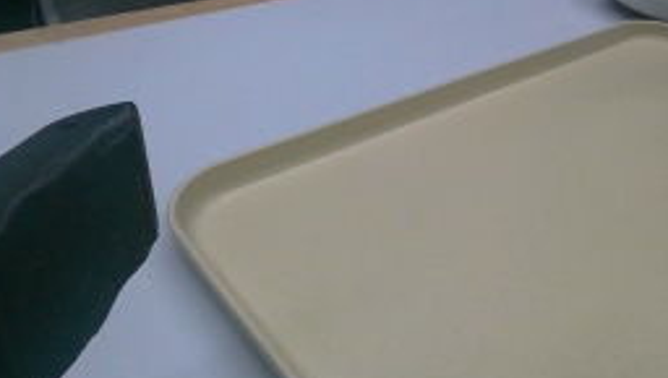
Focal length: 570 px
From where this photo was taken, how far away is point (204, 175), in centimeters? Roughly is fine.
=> 24 centimeters.
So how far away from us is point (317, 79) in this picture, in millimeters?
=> 346 millimeters.
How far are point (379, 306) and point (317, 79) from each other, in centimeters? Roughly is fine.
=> 19 centimeters.
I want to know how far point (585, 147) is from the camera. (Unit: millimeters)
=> 273 millimeters.
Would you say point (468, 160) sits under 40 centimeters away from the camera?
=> Yes.
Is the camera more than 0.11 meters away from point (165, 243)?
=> Yes.
